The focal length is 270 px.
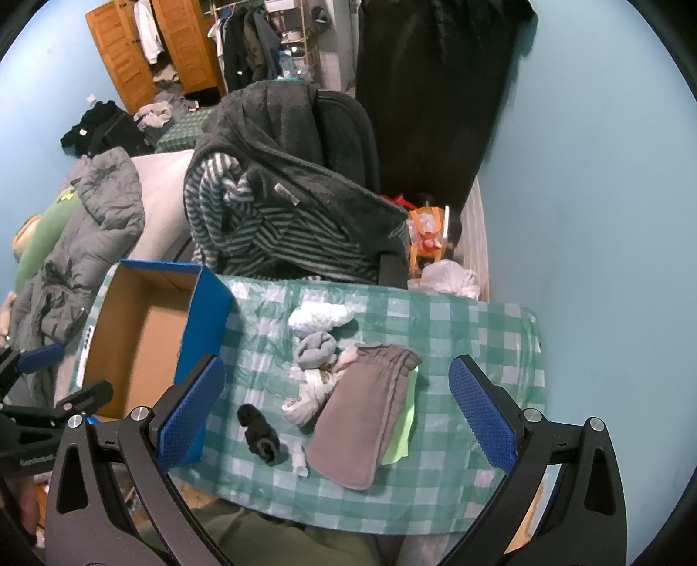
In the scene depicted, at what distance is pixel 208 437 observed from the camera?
0.35 m

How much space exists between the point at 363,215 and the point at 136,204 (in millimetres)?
1064

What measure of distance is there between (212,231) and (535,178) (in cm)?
77.1

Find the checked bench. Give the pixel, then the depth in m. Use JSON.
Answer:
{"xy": [479, 348], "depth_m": 0.379}

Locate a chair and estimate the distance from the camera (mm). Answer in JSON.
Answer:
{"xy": [344, 131], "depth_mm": 458}

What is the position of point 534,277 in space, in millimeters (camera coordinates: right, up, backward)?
(422, 8, -464)

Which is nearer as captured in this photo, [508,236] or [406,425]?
[406,425]

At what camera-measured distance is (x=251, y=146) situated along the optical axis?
474 millimetres

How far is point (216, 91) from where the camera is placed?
1.76 m

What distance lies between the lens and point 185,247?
627 millimetres

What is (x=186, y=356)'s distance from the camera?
31.6 centimetres

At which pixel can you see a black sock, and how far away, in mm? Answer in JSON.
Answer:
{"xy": [259, 436], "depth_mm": 315}

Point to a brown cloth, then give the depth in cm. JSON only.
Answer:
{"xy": [364, 418], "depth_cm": 30.1}

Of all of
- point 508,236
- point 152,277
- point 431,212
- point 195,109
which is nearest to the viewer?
point 152,277

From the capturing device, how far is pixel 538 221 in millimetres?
457

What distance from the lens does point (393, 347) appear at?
1.064 ft

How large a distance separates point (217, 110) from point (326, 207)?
347 mm

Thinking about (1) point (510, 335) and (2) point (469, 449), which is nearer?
(2) point (469, 449)

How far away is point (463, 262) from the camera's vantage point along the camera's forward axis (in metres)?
1.03

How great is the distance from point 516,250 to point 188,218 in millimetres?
835

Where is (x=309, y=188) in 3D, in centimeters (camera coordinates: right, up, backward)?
(-5.3, 18.0, -49.6)
